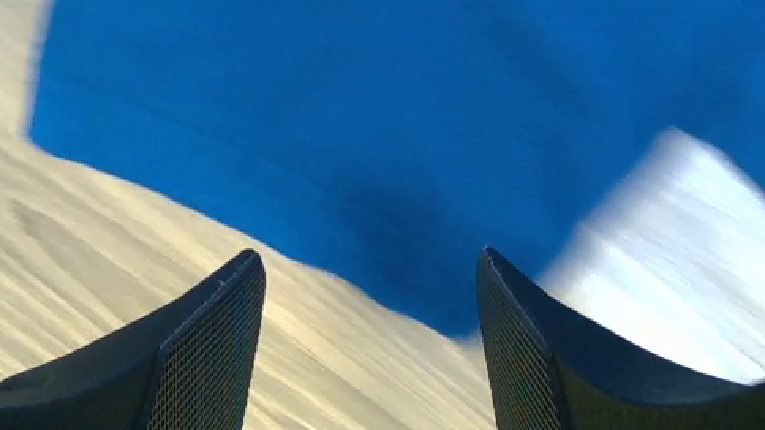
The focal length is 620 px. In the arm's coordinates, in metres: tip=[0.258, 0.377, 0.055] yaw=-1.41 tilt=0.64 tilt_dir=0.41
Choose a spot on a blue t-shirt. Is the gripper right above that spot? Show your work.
Blue t-shirt: at (384, 35)
Going straight down, the gripper lands at: (393, 217)
Offset right in the picture ≈ -0.002 m
Offset up in the picture ≈ 0.053 m
Picture right, in the arm's axes = (cos(yaw), sin(yaw)) = (cos(-1.41), sin(-1.41)) = (0.160, -0.987)
Picture up, in the arm's axes = (-sin(yaw), cos(yaw)) = (0.987, 0.160)
Move = offset right × picture right + offset up × picture up = -0.002 × (0.160, -0.987) + 0.053 × (0.987, 0.160) = (0.052, 0.010) m
New position = tip + move = (0.258, 0.377) + (0.052, 0.010) = (0.310, 0.387) m
Distance to move = √(0.052² + 0.010²) = 0.053 m
Lined up (within 0.02 m)? 0.053 ≥ 0.02, so no
